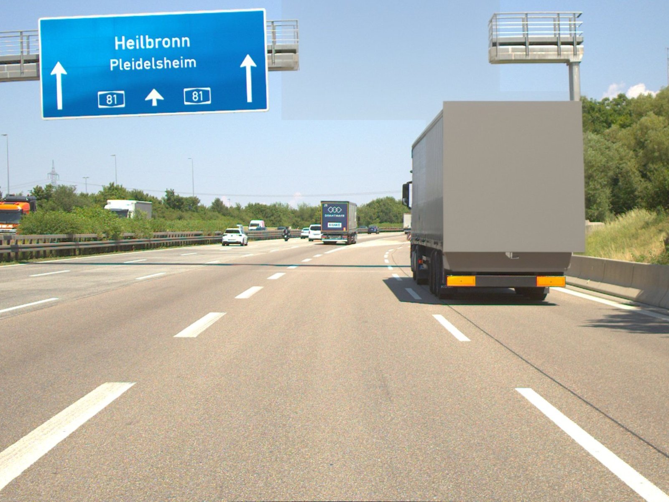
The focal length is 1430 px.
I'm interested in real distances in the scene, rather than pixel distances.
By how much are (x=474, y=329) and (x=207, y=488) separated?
45.5 feet

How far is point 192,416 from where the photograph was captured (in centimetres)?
1169

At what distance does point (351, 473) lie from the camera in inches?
358

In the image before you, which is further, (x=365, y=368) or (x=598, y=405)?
(x=365, y=368)

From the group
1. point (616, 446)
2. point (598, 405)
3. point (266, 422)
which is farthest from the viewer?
point (598, 405)

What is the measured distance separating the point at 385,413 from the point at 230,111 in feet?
149

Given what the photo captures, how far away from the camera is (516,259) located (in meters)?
31.3

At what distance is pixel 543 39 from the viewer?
185 ft

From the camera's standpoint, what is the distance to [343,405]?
12.5 metres

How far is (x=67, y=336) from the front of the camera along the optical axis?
19.9 metres

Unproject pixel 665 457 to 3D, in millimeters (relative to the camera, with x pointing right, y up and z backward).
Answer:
(2273, -1404, -9836)

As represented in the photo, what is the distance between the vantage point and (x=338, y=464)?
945 cm

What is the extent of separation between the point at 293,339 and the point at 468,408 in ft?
24.7

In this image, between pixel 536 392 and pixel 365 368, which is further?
pixel 365 368

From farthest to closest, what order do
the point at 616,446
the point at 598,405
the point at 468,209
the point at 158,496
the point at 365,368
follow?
the point at 468,209
the point at 365,368
the point at 598,405
the point at 616,446
the point at 158,496

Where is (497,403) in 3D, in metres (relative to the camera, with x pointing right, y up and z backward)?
(1.45, -1.35, -12.79)

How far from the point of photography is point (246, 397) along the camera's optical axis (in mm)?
13005

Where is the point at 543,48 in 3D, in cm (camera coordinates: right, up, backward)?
(822, 790, -5634)

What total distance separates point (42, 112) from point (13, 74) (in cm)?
217

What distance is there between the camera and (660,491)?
8525 millimetres

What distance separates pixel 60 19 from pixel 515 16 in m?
18.1

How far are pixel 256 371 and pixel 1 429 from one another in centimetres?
486
